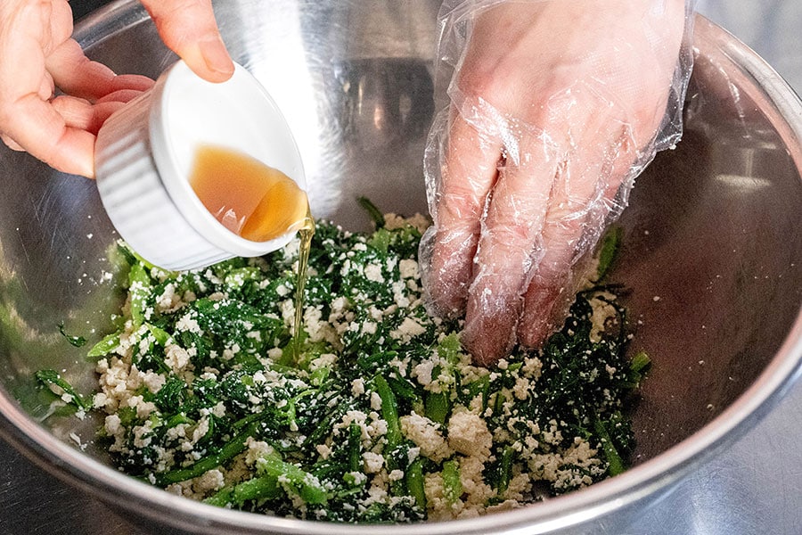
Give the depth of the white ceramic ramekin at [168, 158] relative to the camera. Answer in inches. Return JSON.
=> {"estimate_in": 16.0}
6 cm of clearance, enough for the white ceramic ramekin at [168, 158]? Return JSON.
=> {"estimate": false}
